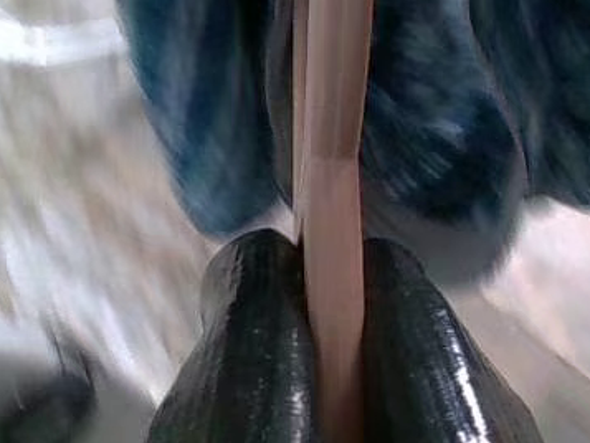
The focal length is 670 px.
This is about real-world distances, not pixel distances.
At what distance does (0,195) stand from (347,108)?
1026 millimetres

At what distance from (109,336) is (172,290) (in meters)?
0.102

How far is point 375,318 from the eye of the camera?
69 millimetres

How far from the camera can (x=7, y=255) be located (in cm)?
95.9

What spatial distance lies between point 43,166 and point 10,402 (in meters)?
0.685

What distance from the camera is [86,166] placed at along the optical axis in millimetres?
967

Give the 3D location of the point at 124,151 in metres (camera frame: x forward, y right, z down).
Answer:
(0.954, -0.239, -0.099)

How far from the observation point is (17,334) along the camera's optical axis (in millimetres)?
389

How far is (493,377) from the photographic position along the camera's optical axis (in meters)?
0.063

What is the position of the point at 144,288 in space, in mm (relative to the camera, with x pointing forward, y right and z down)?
(867, -194, 87)

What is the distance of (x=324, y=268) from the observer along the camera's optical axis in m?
0.072

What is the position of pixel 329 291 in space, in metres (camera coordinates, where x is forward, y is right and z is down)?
(0.071, 0.004, 0.008)

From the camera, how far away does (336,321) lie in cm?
6.9

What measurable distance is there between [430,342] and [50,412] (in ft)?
1.207

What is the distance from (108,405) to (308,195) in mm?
396

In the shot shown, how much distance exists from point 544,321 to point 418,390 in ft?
2.277

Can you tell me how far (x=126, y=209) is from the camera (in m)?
0.918

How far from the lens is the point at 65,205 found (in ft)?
3.135
